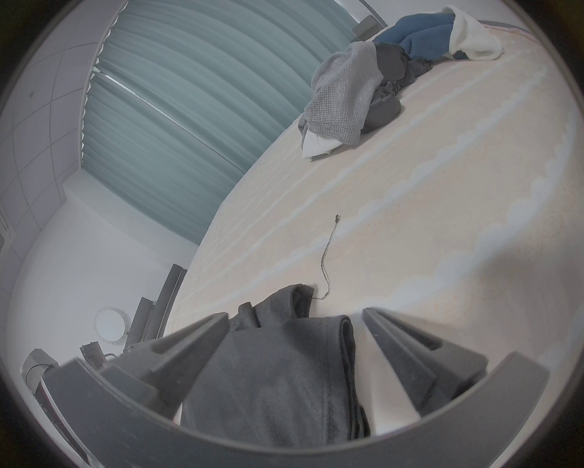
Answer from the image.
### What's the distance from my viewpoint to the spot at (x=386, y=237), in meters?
0.105 m

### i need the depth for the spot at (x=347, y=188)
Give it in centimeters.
16.7 cm

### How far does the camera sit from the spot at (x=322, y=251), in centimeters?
14.6 cm

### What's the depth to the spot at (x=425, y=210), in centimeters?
9.0 cm

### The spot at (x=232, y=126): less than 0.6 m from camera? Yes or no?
no

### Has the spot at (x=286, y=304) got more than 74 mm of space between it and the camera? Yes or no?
yes

